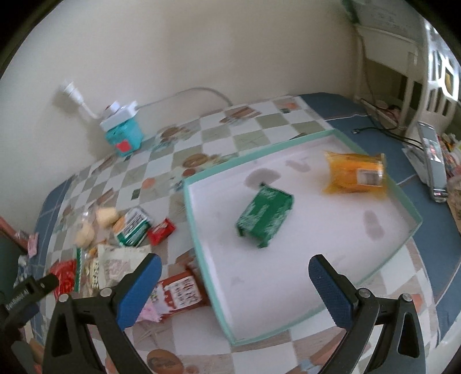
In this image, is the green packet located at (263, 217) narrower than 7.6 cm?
yes

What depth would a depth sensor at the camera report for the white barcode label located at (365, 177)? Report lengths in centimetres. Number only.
19.3

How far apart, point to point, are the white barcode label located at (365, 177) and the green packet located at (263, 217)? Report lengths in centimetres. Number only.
15.7

